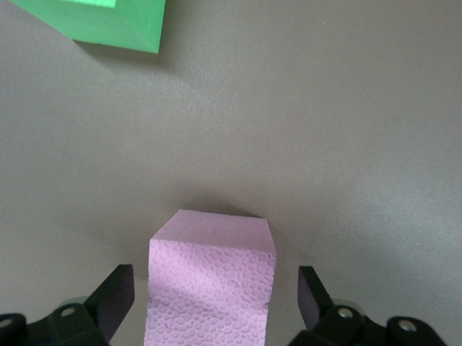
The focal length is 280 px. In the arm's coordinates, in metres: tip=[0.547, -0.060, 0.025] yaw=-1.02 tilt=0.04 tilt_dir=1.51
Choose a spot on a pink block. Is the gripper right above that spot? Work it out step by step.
Pink block: pixel (212, 261)
Where the gripper would land: (215, 281)
Gap right in the picture ≈ 0.002 m
Gap up in the picture ≈ 0.024 m
Picture right, in the arm's axes = (cos(yaw), sin(yaw)) = (cos(-1.02), sin(-1.02)) = (0.523, -0.852)
Picture up, in the arm's axes = (-sin(yaw), cos(yaw)) = (0.852, 0.523)
Move = gap right × picture right + gap up × picture up = 0.002 × (0.523, -0.852) + 0.024 × (0.852, 0.523) = (0.021, 0.011) m
Target = tip + move = (0.547, -0.060) + (0.021, 0.011) = (0.568, -0.049) m
Length of the move = √(0.021² + 0.011²) = 0.024 m
Lined up (within 0.02 m)? 0.024 ≥ 0.02, so no
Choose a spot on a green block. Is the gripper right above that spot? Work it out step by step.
Green block: pixel (128, 24)
Where the gripper would land: (215, 281)
Gap right in the picture ≈ -0.039 m
Gap up in the picture ≈ 0.141 m
Picture right, in the arm's axes = (cos(yaw), sin(yaw)) = (cos(-1.02), sin(-1.02)) = (0.523, -0.852)
Picture up, in the arm's axes = (-sin(yaw), cos(yaw)) = (0.852, 0.523)
Move = gap right × picture right + gap up × picture up = -0.039 × (0.523, -0.852) + 0.141 × (0.852, 0.523) = (0.100, 0.107) m
Target = tip + move = (0.547, -0.060) + (0.100, 0.107) = (0.647, 0.047) m
Length of the move = √(0.100² + 0.107²) = 0.146 m
Lined up (within 0.02 m)? 0.146 ≥ 0.02, so no
